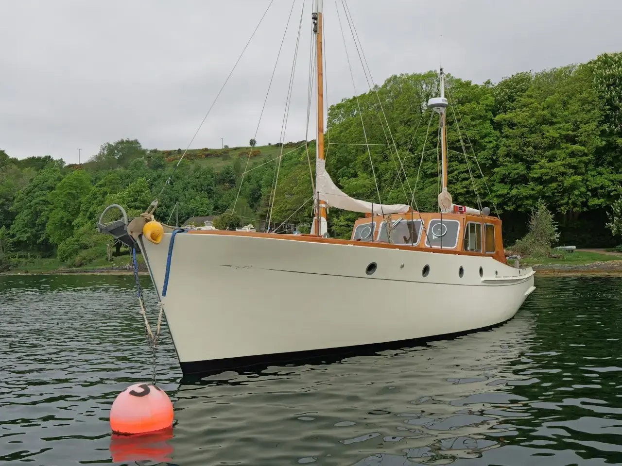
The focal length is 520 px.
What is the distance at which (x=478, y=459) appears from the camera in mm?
5953

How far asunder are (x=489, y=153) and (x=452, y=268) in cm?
3680

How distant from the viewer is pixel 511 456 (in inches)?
237

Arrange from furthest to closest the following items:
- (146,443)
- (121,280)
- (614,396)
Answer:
(121,280), (614,396), (146,443)

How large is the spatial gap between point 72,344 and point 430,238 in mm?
9935

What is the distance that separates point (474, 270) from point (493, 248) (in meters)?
2.27

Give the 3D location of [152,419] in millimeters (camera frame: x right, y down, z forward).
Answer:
(-2089, 2453, 6867)

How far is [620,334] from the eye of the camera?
43.4 ft

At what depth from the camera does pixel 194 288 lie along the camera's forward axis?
9117 mm

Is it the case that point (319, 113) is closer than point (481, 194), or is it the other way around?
point (319, 113)

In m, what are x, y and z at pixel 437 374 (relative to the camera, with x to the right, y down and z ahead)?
(2.34, 2.61, 9.66)

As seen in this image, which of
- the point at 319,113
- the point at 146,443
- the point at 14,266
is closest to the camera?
the point at 146,443

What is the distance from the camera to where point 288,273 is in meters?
9.64

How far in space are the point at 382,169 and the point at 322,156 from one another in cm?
3602

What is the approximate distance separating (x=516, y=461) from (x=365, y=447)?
1.71m

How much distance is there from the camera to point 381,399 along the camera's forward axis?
8.18 meters

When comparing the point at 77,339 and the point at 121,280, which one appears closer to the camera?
the point at 77,339

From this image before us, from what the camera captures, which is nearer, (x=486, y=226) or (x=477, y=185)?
(x=486, y=226)

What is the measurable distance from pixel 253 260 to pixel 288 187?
46027 millimetres

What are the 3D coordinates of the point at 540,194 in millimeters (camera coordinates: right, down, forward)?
(19394, -3263, 44062)

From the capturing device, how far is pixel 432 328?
1226cm

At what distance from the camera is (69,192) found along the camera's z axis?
79.8m

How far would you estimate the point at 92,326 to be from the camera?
17.1 meters
